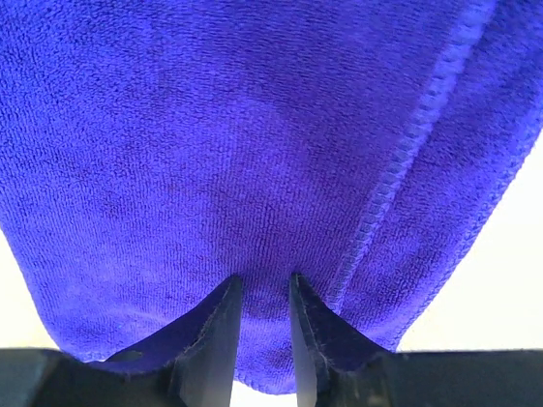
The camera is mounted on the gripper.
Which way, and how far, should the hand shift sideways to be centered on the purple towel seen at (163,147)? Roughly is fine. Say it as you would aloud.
Left by twenty-nine millimetres.

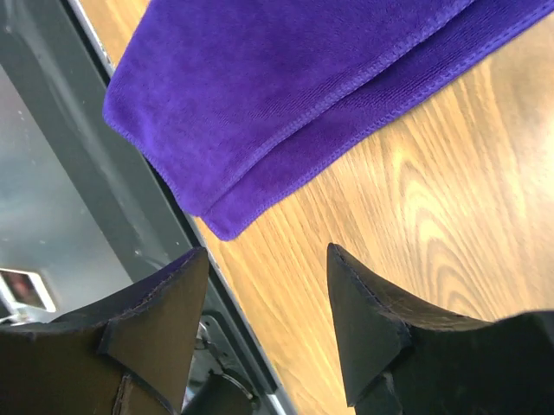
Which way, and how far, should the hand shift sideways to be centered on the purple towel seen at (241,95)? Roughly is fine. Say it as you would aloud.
Left by eighteen millimetres.

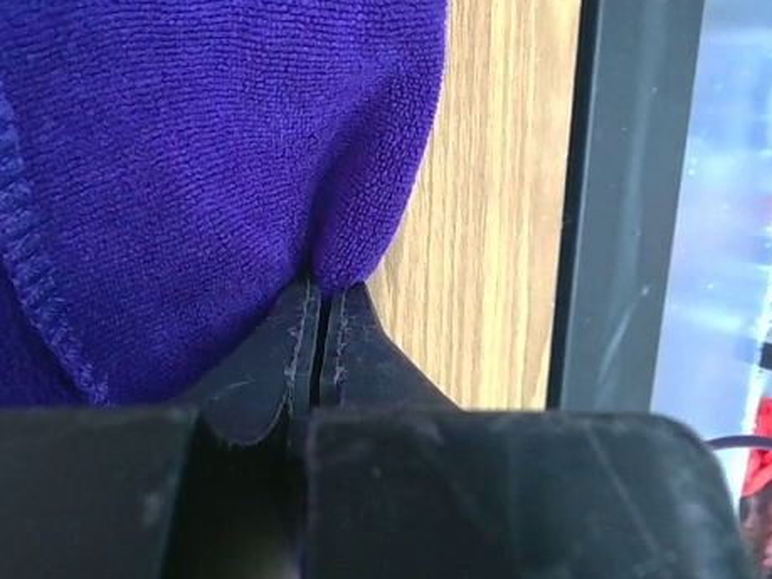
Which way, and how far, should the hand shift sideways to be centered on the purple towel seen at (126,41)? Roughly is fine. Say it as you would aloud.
Left by twenty-eight millimetres.

